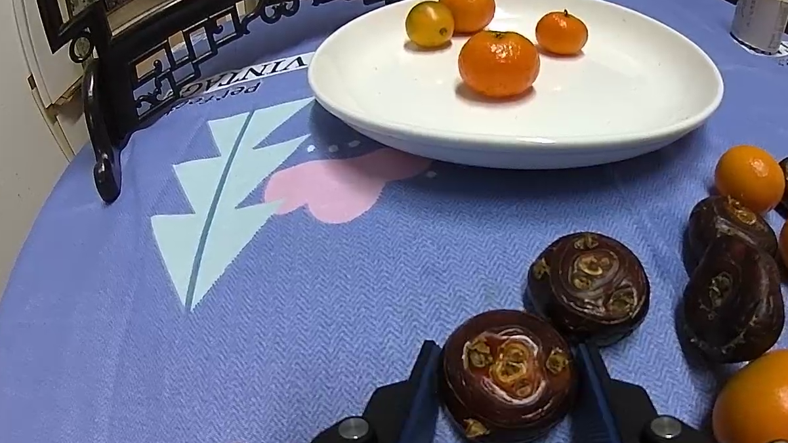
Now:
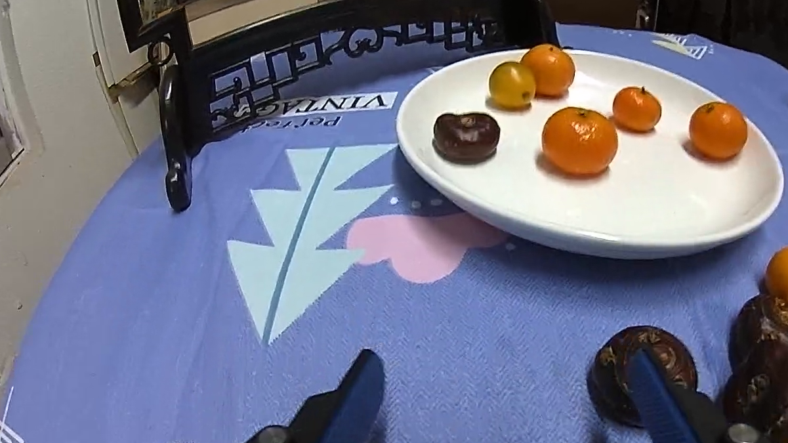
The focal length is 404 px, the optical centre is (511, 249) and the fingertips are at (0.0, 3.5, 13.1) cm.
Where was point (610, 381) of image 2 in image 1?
[547, 296]
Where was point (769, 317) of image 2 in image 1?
[724, 216]
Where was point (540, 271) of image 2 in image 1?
[464, 194]
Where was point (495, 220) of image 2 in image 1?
[410, 145]
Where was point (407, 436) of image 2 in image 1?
[331, 385]
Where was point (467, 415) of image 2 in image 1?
[393, 354]
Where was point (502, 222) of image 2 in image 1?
[418, 145]
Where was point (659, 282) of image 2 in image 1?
[596, 193]
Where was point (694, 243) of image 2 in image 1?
[629, 141]
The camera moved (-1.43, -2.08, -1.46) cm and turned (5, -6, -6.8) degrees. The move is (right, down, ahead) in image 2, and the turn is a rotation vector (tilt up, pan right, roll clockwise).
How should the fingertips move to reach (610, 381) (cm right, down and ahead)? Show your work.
Same point in image 1: (547, 296)
Lens distortion: too large to triangulate
Estimated depth ~ 14.2 cm
Right of the camera ~ 3.7 cm
Down from the camera ~ 4.9 cm
From the fingertips = (right, down, depth) - fingertips = (3.7, 4.9, 14.2) - (0.0, 3.5, 13.1) = (3.7, 1.4, 1.1) cm
If I closed now, would that point be between the fingertips? maybe
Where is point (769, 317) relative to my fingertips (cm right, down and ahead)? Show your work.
Same point in image 1: (724, 216)
Lens distortion: too large to triangulate
Estimated depth ~ 15.3 cm
Right of the camera ~ 11.7 cm
Down from the camera ~ 3.1 cm
From the fingertips = (right, down, depth) - fingertips = (11.7, 3.1, 15.3) - (0.0, 3.5, 13.1) = (11.7, -0.4, 2.2) cm
If I closed now, would that point be between the fingertips? no
